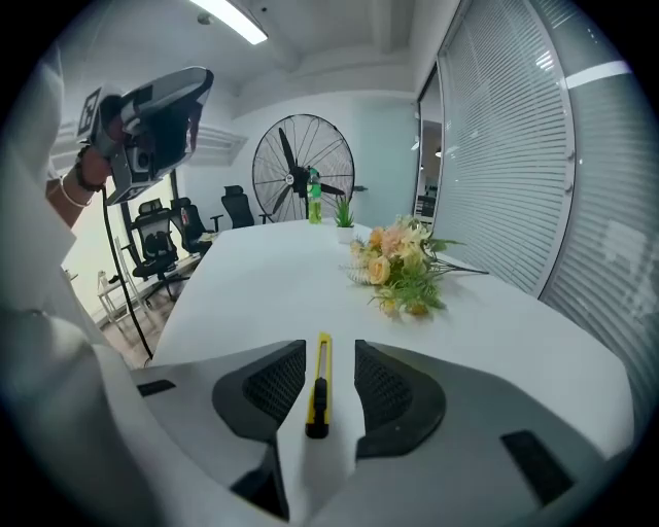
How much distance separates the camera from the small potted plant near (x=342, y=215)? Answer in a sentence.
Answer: It's about 42.8 centimeters away.
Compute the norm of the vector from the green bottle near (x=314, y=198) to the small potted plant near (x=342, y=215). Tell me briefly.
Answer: Estimated: 30.8 centimeters.
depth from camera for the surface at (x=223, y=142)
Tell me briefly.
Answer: Depth: 205.3 centimeters.
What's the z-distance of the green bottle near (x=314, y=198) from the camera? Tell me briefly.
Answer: Roughly 66.9 centimeters.
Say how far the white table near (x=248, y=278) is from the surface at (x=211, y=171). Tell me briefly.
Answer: ~319.5 centimeters
